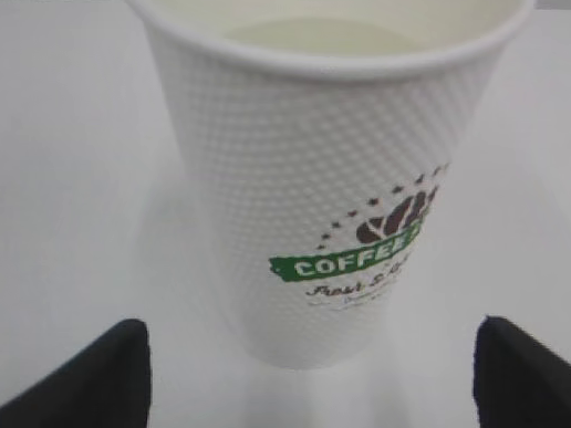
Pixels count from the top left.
Looking at this photo, is the paper cup at 331,167 or the surface at 162,364 farther from where the picture was taken? Answer in a sentence. -> The surface at 162,364 is deeper.
please estimate depth for the surface at 520,207
(Unit: centimeters) Tell me briefly. -> 22.4 cm, roughly.
Give the depth of the surface at 251,355 relative to the camera. (Unit: centimeters) Tell me briefly. -> Maybe 17.1 cm.
The surface at 564,124 farther than the surface at 269,25 by, in centimeters? Tell me briefly. -> About 11.2 cm further away.
Depth-wise, the surface at 297,168 or the surface at 27,416: which comes first? Answer in a sentence. -> The surface at 27,416 is closer to the camera.
Measure the straight-line distance from the surface at 269,25 to the paper cup at 331,167. (Unit: centimeters) Answer in a sentence. -> The distance is about 7.1 cm.
